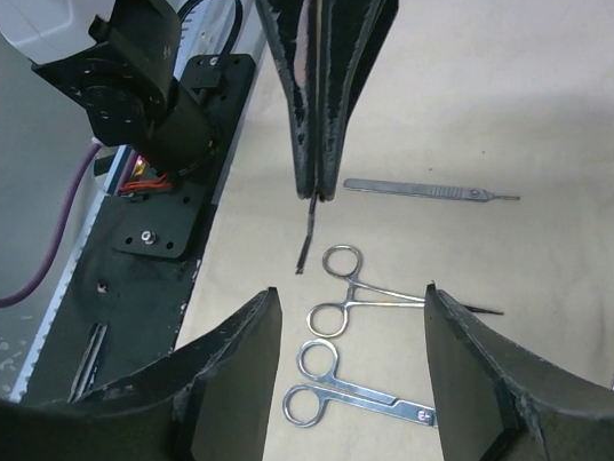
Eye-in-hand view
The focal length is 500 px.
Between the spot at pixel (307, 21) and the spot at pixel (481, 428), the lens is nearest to the spot at pixel (481, 428).
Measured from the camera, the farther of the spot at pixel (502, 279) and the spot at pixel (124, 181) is the spot at pixel (124, 181).
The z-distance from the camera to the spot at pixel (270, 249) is 370 mm.
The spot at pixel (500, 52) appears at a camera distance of 370 mm.
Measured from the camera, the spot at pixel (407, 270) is 326 mm away.
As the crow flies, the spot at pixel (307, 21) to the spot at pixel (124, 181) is 354 mm.
